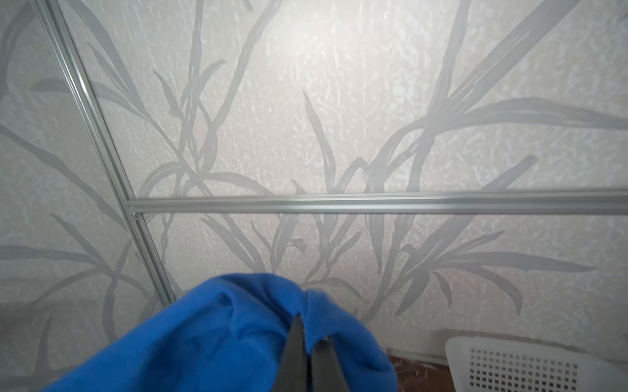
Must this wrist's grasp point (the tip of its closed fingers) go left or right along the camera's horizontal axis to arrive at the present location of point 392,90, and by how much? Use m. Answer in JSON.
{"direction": "right", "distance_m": 0.152}

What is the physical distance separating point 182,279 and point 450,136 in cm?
82.3

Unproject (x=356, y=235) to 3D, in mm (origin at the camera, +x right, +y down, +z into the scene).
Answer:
(114, 81, 501)

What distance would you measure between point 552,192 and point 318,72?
1.446 feet

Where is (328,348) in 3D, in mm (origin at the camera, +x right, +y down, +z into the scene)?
(7, 46, 72)

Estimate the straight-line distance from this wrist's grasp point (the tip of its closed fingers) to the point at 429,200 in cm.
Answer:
39.9

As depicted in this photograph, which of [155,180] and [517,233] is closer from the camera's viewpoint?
[517,233]

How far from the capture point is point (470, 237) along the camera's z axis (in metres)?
0.434

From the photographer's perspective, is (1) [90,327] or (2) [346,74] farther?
(1) [90,327]

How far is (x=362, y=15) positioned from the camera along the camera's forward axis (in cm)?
35.9

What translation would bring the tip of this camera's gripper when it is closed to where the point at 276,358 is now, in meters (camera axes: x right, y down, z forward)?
(-0.012, 0.019, 0.006)

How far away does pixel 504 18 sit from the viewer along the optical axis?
0.315 m

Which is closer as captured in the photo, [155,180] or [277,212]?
[277,212]

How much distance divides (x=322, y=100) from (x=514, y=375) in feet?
2.175

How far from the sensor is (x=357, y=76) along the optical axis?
0.392m

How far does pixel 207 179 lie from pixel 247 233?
0.540 ft

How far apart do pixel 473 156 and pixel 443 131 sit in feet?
0.221

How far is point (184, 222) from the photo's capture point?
2.084ft

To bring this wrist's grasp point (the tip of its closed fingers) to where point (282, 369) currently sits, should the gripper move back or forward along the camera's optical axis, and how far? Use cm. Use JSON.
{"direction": "back", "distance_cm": 3.0}

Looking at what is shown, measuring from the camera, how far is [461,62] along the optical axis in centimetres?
34.6

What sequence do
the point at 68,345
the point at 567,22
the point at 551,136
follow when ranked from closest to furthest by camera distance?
1. the point at 567,22
2. the point at 551,136
3. the point at 68,345

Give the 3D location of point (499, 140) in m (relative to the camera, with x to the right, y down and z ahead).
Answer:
(0.322, -0.088, 0.367)

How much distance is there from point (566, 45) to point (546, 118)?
90 millimetres

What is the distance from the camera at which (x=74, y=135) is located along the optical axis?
54.8 centimetres

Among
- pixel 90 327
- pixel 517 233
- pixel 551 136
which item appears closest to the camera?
pixel 551 136

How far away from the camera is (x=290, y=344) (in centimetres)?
7.4

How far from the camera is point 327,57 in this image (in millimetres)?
395
